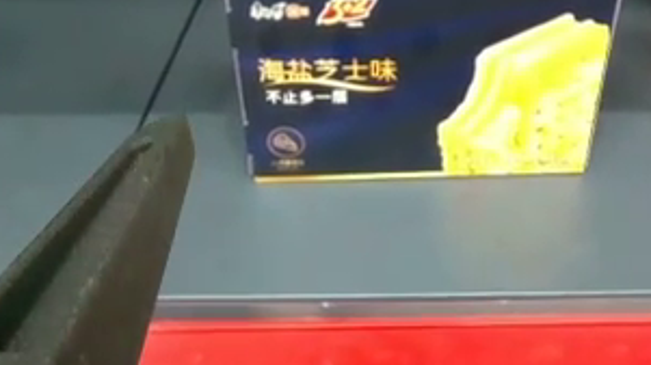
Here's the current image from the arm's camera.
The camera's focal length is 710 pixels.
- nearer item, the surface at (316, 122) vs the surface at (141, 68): the surface at (316, 122)
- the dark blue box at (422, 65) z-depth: 29 centimetres
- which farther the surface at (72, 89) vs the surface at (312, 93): the surface at (72, 89)
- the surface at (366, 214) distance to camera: 31 centimetres
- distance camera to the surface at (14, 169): 35 centimetres
